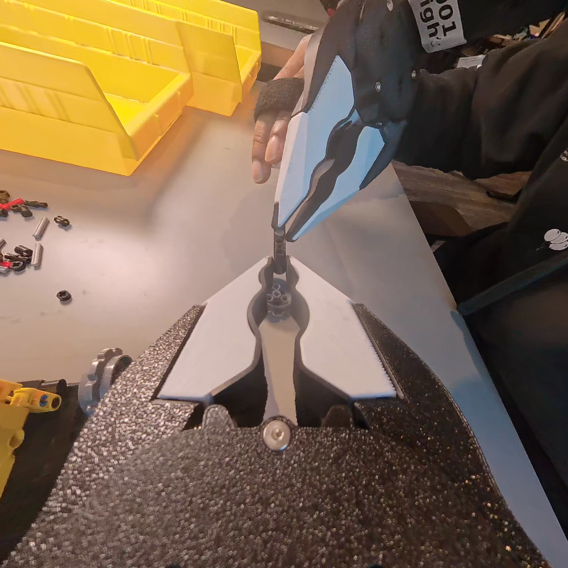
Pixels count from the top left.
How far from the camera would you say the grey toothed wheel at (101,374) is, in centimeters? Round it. 13
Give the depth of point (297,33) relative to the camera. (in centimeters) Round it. 60
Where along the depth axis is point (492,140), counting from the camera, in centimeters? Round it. 28
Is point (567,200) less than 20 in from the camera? yes
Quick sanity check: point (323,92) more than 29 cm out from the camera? no
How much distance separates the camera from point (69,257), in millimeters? 201
